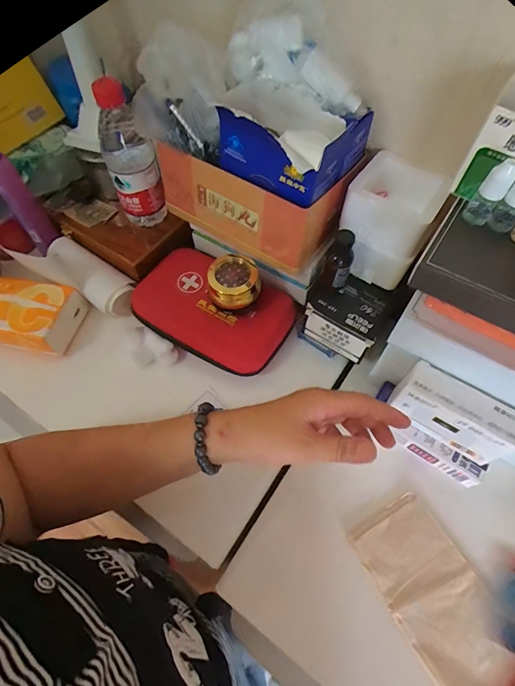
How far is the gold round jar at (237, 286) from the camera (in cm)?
44.7
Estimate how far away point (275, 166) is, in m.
0.329
